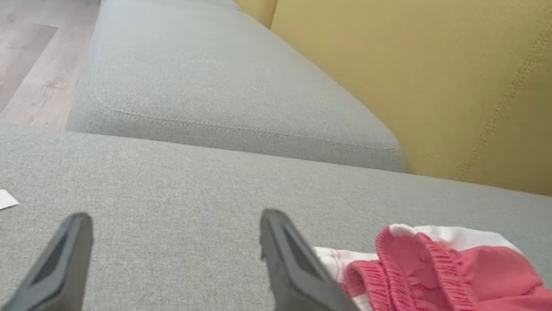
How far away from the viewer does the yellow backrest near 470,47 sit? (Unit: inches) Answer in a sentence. Relative to the camera, the yellow backrest near 470,47 sits at a depth of 30.4 in.
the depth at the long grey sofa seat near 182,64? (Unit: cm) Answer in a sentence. Relative to the camera, the long grey sofa seat near 182,64 sits at a depth of 75.0 cm.
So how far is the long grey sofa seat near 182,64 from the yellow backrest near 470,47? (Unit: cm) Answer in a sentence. The yellow backrest near 470,47 lies at a distance from the long grey sofa seat near 182,64 of about 46.6 cm.
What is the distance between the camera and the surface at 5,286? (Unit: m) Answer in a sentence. From the viewpoint of this photo, the surface at 5,286 is 0.213 m away.
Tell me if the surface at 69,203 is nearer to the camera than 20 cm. Nope
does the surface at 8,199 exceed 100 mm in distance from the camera Yep
